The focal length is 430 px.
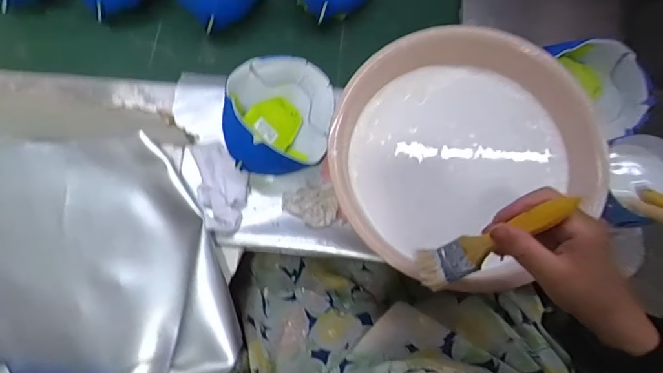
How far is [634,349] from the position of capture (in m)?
0.349

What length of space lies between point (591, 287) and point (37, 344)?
2.031 ft

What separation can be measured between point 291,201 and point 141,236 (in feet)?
0.687

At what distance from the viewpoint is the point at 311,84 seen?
64.4 centimetres

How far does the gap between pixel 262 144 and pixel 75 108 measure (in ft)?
1.079

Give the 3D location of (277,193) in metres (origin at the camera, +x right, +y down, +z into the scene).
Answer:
(-0.076, 0.010, 0.607)

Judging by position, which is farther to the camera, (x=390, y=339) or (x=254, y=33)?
(x=254, y=33)

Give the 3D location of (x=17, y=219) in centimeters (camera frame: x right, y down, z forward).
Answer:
(-44.2, 4.6, 60.7)

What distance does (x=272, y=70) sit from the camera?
1.973 ft

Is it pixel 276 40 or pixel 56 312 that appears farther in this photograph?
pixel 276 40

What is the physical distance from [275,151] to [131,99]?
27.6 cm

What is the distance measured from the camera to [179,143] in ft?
2.036

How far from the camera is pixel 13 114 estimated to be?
25.70 inches

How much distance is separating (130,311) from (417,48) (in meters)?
0.499

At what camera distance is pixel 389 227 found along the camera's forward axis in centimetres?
56.7

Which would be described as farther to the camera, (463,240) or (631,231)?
(631,231)

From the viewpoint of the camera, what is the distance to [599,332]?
14.13 inches

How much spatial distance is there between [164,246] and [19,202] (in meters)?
0.229

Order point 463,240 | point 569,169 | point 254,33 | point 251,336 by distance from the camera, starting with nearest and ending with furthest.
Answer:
1. point 463,240
2. point 569,169
3. point 251,336
4. point 254,33

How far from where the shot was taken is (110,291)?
56.8 cm

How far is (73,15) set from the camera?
0.719 meters

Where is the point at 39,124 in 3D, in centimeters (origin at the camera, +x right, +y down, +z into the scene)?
(-43.9, -9.4, 64.8)

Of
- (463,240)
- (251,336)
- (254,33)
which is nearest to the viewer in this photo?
(463,240)
